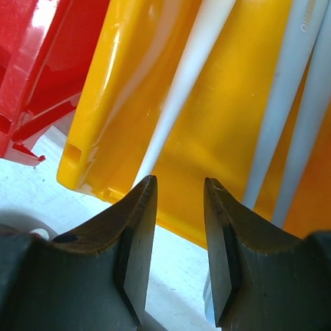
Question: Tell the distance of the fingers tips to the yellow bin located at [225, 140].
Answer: My estimate: 45mm.

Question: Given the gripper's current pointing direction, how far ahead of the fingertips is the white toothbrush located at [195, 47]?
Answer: Roughly 33mm.

